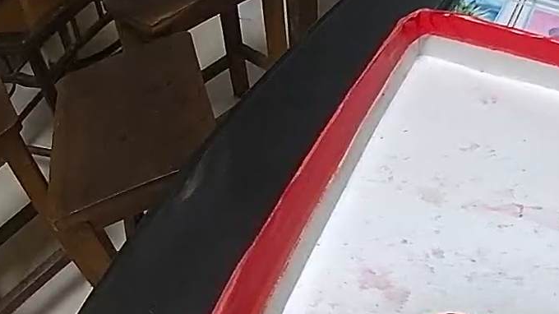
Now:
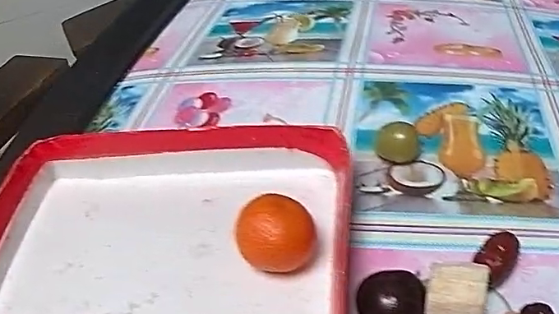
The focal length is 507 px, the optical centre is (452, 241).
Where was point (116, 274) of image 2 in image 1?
[539, 171]
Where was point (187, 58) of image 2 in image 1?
out of view
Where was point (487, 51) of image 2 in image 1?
out of view
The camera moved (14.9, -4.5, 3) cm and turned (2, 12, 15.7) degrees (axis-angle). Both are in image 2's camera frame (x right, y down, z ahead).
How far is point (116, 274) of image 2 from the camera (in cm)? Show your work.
Match in image 1: (539, 171)
Lens distortion: too large to triangulate
Depth by eye ≈ 21.1 cm
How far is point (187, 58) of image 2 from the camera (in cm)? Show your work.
Match in image 1: out of view, so can't triangulate
Depth by eye ≈ 35.0 cm
